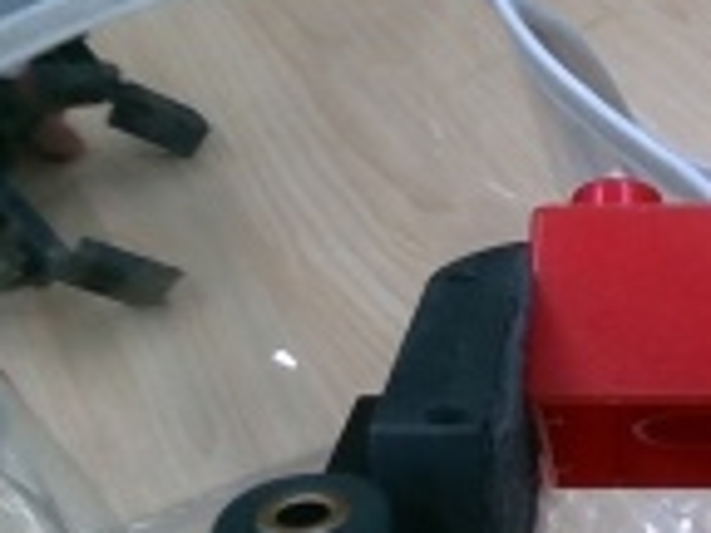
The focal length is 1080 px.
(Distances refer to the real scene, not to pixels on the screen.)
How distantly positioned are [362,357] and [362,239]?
0.195ft

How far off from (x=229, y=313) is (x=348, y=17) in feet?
0.592

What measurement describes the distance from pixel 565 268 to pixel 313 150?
0.406 metres

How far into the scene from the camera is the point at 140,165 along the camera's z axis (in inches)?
20.35

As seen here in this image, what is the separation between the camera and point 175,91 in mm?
543

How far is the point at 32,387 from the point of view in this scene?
452 mm

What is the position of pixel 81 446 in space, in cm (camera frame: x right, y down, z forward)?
(-9.7, 6.6, 43.0)

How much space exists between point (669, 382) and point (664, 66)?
1.394 ft

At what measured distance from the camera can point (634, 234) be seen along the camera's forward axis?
10.0cm

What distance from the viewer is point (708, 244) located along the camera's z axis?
0.097m

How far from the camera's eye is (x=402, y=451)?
0.239 feet

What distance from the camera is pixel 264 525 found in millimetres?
70

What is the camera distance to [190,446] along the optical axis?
42.0 centimetres

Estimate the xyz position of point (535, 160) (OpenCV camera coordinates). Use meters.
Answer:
(0.079, -0.047, 0.467)

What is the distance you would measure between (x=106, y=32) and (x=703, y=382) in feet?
1.734

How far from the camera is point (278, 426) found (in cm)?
41.6

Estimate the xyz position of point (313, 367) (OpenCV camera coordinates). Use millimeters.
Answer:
(-14, 39, 428)

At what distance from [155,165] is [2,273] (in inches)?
4.48
